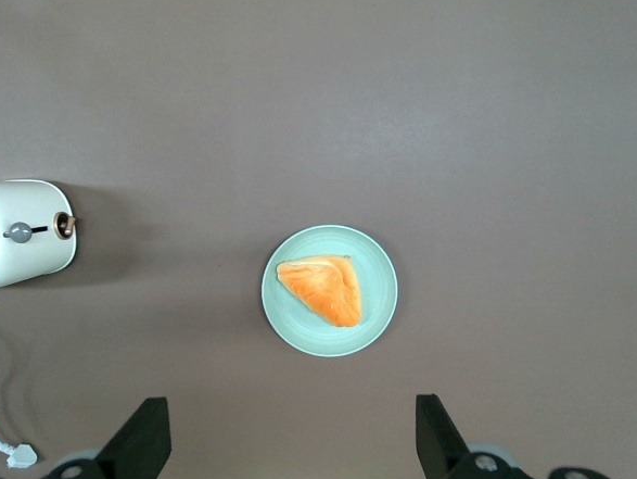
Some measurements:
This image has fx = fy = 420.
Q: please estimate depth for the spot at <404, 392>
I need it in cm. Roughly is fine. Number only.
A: 66
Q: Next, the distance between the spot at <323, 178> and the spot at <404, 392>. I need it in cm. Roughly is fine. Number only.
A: 36
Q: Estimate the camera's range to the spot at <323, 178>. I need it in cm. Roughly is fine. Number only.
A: 61
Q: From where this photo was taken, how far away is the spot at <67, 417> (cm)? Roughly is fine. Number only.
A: 66
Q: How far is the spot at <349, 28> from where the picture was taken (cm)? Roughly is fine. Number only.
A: 59
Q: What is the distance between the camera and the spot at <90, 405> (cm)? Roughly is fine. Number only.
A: 66
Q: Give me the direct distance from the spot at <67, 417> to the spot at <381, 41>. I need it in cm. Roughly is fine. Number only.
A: 75
